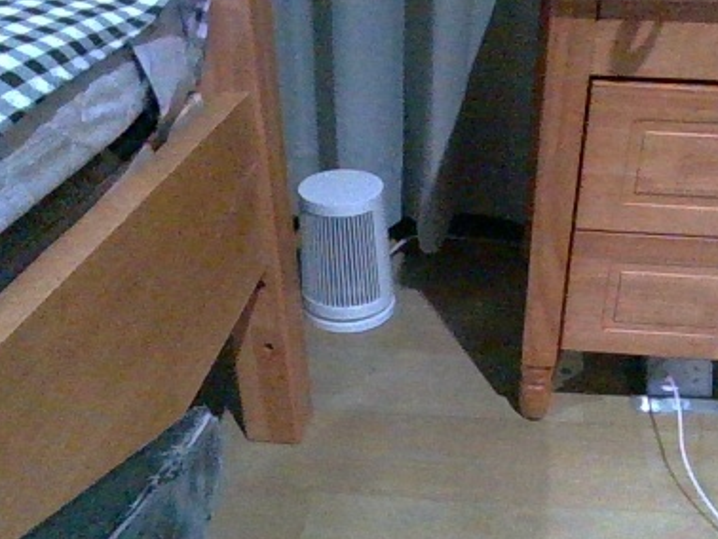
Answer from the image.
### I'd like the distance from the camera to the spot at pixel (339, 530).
29.2in

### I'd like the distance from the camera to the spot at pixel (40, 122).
15.8in

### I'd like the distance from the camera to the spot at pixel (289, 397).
30.6in

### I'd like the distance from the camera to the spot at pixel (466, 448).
32.6in

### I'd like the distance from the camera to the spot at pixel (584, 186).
27.0in

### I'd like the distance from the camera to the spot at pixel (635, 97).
25.1in

